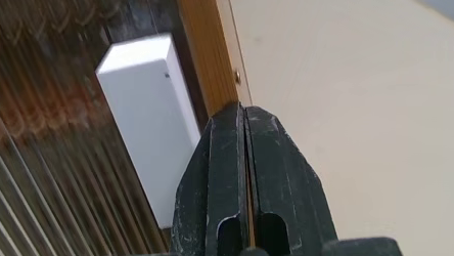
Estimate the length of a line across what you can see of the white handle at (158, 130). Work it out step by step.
True span ≈ 2.0 cm
Edge pixels: (124, 141), (196, 119)
Apparent span = √((196 − 124)² + (141 − 119)²) = 75 px
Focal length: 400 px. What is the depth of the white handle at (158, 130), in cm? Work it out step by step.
Depth = focal length × true span ÷ apparent span = 400 × 2.0 ÷ 75 = 10.7 cm
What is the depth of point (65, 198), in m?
0.143
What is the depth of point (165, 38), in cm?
10.8
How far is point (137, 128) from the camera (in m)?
0.107
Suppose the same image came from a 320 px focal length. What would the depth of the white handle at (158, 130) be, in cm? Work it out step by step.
Depth = focal length × true span ÷ apparent span = 320 × 2.0 ÷ 75 = 8.5 cm
